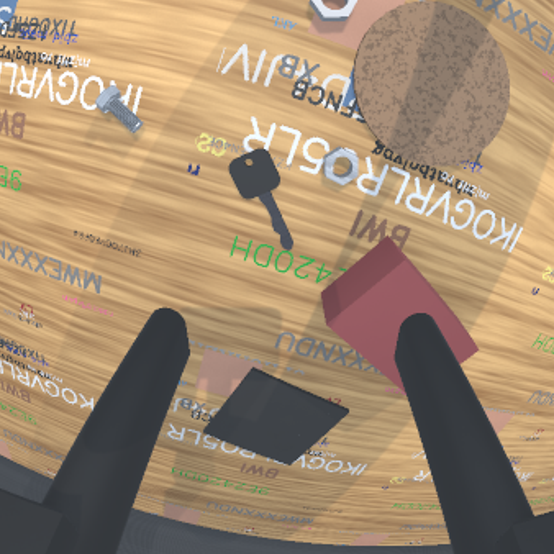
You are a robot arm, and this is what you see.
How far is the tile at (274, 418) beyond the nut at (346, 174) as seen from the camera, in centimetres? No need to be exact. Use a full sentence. Measured from the camera, the tile at (274, 418) sits behind the nut at (346, 174) by 8 cm.
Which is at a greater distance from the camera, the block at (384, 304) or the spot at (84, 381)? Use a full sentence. From the camera's viewpoint, the farther of the block at (384, 304) and the spot at (84, 381) is the spot at (84, 381).
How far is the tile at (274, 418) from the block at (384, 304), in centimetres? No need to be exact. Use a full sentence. The 3D distance between the tile at (274, 418) and the block at (384, 304) comes to 13 cm.
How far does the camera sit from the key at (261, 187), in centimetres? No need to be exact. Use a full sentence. Along the camera's viewing axis, the key at (261, 187) is 18 cm out.
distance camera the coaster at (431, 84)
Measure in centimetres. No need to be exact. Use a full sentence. The camera is separated from the coaster at (431, 84) by 16 cm.
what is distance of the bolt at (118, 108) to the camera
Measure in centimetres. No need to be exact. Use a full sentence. As far as I can tell, the bolt at (118, 108) is 16 cm from the camera.
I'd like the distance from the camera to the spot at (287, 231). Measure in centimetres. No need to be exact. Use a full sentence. The depth of the spot at (287, 231) is 19 cm.
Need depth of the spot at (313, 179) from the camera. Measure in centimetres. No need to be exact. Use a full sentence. The z-distance from the camera to the spot at (313, 179) is 18 cm.
